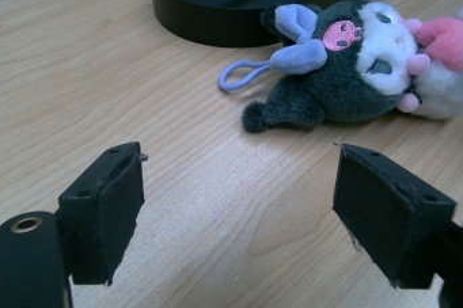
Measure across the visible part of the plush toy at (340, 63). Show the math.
Physical span ~ 11.3 cm
Edge pixels: (223, 72), (426, 57)
Apparent span = sqrt((426 - 223)**2 + (72 - 57)**2) = 204 px
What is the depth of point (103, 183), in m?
0.074
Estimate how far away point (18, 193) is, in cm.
15.1
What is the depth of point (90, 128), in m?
0.178
